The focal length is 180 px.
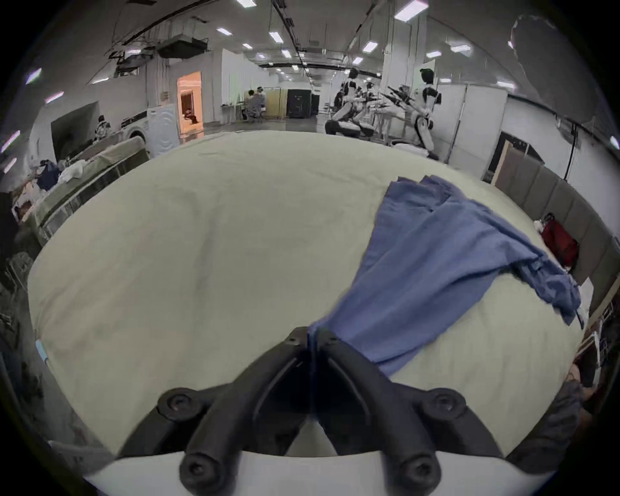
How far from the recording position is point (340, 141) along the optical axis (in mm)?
706

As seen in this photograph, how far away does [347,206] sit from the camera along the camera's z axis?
255 millimetres

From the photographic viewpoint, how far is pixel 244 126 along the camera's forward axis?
176.62 inches

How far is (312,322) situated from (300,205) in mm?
163

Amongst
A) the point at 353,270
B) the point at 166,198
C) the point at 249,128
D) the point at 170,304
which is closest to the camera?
the point at 170,304

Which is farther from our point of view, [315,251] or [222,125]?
[222,125]

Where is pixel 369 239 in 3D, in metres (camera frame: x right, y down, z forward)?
(0.070, -0.011, 0.208)

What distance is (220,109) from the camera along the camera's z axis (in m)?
4.636

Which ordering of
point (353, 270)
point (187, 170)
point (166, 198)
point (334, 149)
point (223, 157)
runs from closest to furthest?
point (353, 270) < point (166, 198) < point (187, 170) < point (223, 157) < point (334, 149)

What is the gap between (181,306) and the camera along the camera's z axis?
0.120 metres

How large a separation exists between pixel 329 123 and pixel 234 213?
377.2 cm

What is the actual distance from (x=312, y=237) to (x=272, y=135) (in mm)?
744

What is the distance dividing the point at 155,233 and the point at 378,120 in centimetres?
476.1

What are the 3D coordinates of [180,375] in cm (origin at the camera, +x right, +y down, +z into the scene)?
(-8.7, 8.5, 8.3)

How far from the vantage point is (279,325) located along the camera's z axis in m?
0.123

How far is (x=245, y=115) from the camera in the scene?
16.461 feet

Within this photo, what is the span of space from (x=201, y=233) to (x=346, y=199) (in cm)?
20.7

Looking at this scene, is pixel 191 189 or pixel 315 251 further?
pixel 191 189

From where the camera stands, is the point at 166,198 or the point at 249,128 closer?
the point at 166,198

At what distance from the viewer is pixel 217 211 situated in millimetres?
222

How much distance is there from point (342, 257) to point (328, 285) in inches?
1.65

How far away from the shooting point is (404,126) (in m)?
3.330

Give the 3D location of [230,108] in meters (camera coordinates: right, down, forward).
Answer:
(-2.776, -4.866, 4.741)
